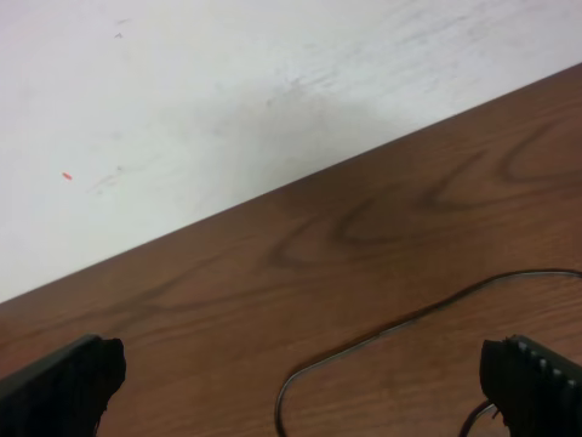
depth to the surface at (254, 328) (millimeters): 468
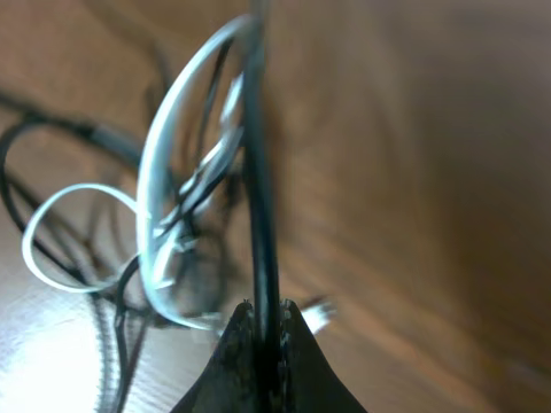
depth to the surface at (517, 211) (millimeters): 272
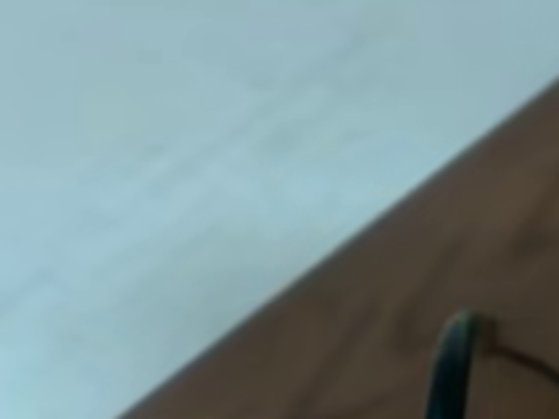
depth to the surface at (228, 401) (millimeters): 609
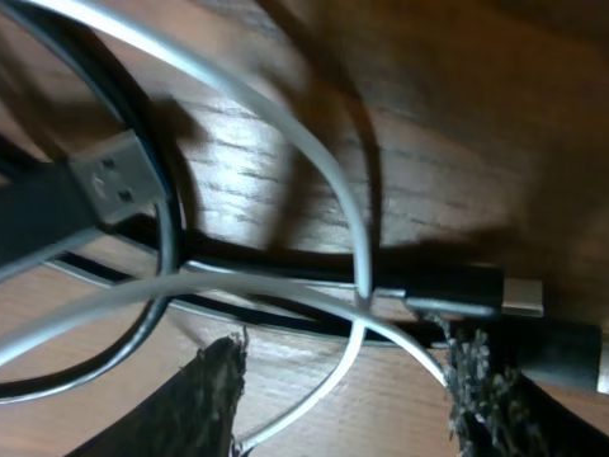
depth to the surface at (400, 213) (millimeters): 80
